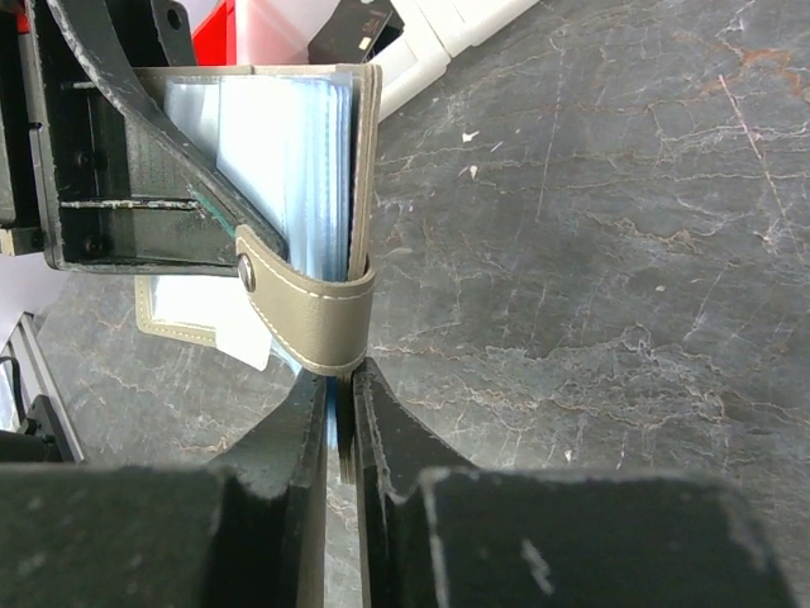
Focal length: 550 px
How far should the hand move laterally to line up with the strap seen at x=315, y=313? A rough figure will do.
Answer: Left 5 mm.
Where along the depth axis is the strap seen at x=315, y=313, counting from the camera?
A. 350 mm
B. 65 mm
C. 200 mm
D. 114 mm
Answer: D
